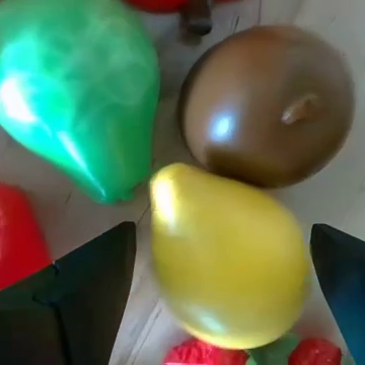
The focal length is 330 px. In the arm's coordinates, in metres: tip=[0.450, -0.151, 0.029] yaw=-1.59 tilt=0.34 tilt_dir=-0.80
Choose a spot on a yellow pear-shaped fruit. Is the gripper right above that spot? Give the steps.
Yellow pear-shaped fruit: pixel (226, 254)
Where the gripper would land: (222, 242)
Gap right in the picture: about -0.008 m
Gap up in the picture: about 0.006 m, after correcting for the viewing angle (in raw pixels, the point is below the landing spot)
Picture right, in the arm's axes = (cos(yaw), sin(yaw)) = (cos(-1.59), sin(-1.59)) = (-0.019, -1.000)
Picture up, in the arm's axes = (-sin(yaw), cos(yaw)) = (1.000, -0.019)
Move = gap right * picture right + gap up * picture up = -0.008 * (-0.019, -1.000) + 0.006 * (1.000, -0.019) = (0.006, 0.008) m
Target = tip + move = (0.450, -0.151) + (0.006, 0.008) = (0.456, -0.143) m
Length of the move = sqrt(0.006^2 + 0.008^2) = 0.010 m
Lined up (within 0.02 m)? 0.010 < 0.02, so yes
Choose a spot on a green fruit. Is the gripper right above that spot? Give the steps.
Green fruit: pixel (74, 91)
Where the gripper would land: (222, 242)
Gap right in the picture: about -0.043 m
Gap up in the picture: about 0.045 m
Picture right, in the arm's axes = (cos(yaw), sin(yaw)) = (cos(-1.59), sin(-1.59)) = (-0.019, -1.000)
Picture up, in the arm's axes = (-sin(yaw), cos(yaw)) = (1.000, -0.019)
Move = gap right * picture right + gap up * picture up = -0.043 * (-0.019, -1.000) + 0.045 * (1.000, -0.019) = (0.046, 0.042) m
Target = tip + move = (0.450, -0.151) + (0.046, 0.042) = (0.496, -0.109) m
Length of the move = sqrt(0.046^2 + 0.042^2) = 0.062 m
Lined up (within 0.02 m)? 0.062 >= 0.02, so no
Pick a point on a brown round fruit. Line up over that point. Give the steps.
Brown round fruit: pixel (268, 101)
Where the gripper would land: (222, 242)
Gap right in the picture: about 0.000 m
Gap up in the picture: about 0.042 m
Picture right, in the arm's axes = (cos(yaw), sin(yaw)) = (cos(-1.59), sin(-1.59)) = (-0.019, -1.000)
Picture up, in the arm's axes = (-sin(yaw), cos(yaw)) = (1.000, -0.019)
Move = gap right * picture right + gap up * picture up = 0.000 * (-0.019, -1.000) + 0.042 * (1.000, -0.019) = (0.042, -0.001) m
Target = tip + move = (0.450, -0.151) + (0.042, -0.001) = (0.492, -0.152) m
Length of the move = sqrt(0.042^2 + (-0.001)^2) = 0.042 m
Lined up before moving (within 0.02 m)? 0.042 >= 0.02, so no
